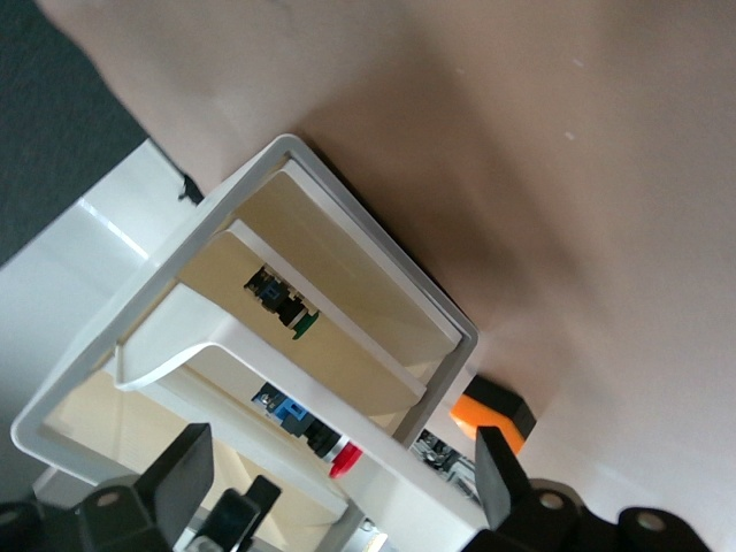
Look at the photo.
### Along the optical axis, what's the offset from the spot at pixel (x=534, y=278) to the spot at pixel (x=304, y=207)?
Roughly 4 inches.

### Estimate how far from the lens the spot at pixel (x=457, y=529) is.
Roughly 10 inches.

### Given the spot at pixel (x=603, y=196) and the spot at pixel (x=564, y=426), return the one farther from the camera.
The spot at pixel (x=564, y=426).

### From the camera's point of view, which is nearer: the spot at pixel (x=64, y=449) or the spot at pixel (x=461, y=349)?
The spot at pixel (x=64, y=449).

